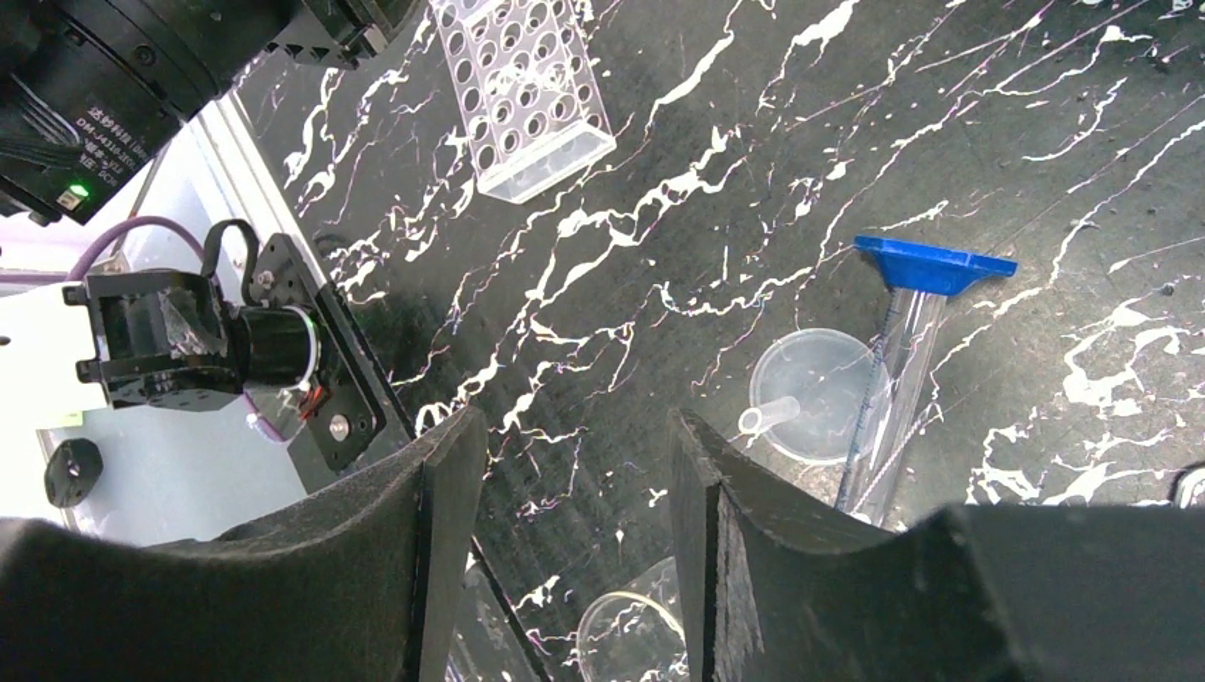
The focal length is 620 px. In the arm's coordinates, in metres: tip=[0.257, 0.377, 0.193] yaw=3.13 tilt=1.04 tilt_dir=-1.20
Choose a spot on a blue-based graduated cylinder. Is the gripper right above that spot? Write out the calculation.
Blue-based graduated cylinder: pixel (931, 273)
Where the gripper would land: (777, 397)
Error right in the picture ~ 0.071 m
Error up in the picture ~ 0.047 m
Picture right, in the arm's axes = (cos(yaw), sin(yaw)) = (cos(3.13), sin(3.13)) = (-1.000, 0.012)
Picture up, in the arm's axes = (-sin(yaw), cos(yaw)) = (-0.012, -1.000)
Move = error right * picture right + error up * picture up = 0.071 * (-1.000, 0.012) + 0.047 * (-0.012, -1.000) = (-0.072, -0.046) m
New position = tip + move = (0.257, 0.377) + (-0.072, -0.046) = (0.185, 0.331) m
Length of the move = sqrt((-0.072)**2 + (-0.046)**2) = 0.085 m
Lined up (within 0.02 m)? 0.085 >= 0.02, so no
